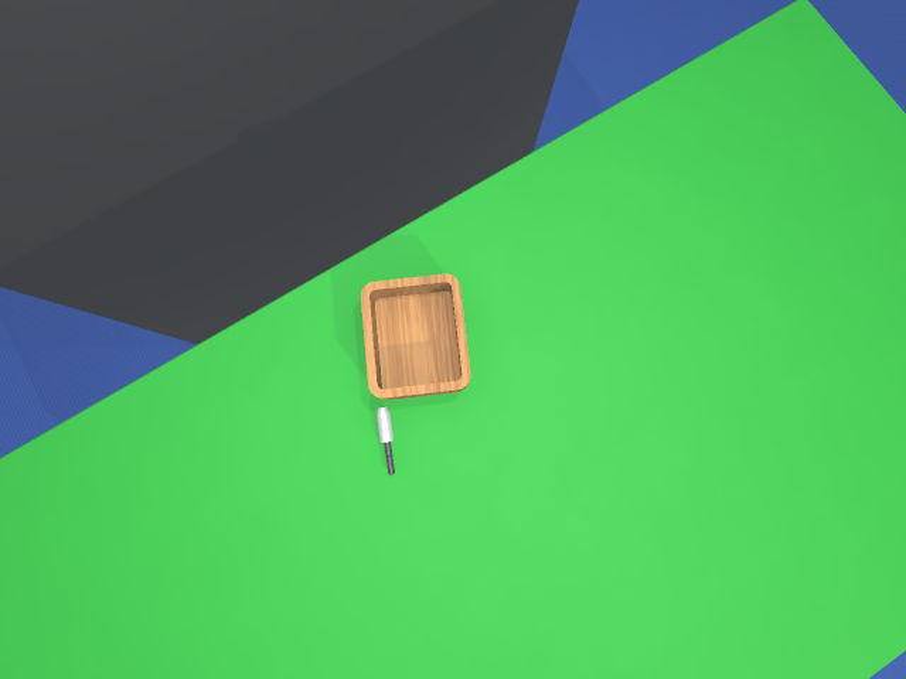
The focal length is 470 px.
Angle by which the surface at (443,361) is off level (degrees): 0
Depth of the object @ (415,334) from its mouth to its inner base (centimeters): 3
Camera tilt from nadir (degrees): 10
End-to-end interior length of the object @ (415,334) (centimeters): 9
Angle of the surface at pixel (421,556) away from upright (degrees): 90
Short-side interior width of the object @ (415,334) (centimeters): 8
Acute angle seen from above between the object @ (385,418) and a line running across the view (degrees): 80
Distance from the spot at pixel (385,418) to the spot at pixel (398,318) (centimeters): 10
